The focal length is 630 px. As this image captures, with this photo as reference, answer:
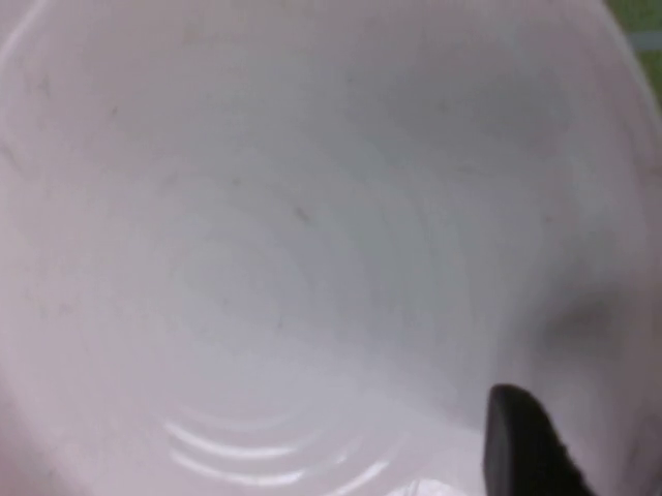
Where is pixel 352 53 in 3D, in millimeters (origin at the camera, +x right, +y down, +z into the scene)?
(5, -42, 127)

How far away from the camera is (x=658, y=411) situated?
4.31 inches

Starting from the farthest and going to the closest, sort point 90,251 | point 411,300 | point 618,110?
1. point 90,251
2. point 411,300
3. point 618,110

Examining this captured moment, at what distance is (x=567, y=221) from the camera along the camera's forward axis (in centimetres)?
12.0

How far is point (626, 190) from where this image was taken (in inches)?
4.53

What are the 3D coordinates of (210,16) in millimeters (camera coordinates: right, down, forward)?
(-26, -53, 136)

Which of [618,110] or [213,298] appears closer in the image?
[618,110]

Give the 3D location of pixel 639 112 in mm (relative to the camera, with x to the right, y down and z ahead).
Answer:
(55, -27, 112)

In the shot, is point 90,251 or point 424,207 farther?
point 90,251

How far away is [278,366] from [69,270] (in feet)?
0.21

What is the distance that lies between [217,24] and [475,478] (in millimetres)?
113

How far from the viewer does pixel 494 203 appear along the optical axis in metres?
0.12

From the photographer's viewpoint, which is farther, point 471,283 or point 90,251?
point 90,251

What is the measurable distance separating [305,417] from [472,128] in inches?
3.03

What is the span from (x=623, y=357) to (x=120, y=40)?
0.412 feet

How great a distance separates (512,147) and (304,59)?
0.05 metres

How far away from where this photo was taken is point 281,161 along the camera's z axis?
140 millimetres

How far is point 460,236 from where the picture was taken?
0.423 feet

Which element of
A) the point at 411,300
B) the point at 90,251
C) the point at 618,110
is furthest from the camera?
the point at 90,251

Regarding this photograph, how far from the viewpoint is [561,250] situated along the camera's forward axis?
0.401 ft

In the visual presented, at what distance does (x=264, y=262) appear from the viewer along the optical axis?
14.7 centimetres

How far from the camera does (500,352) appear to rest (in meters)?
0.13

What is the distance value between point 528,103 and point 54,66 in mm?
108
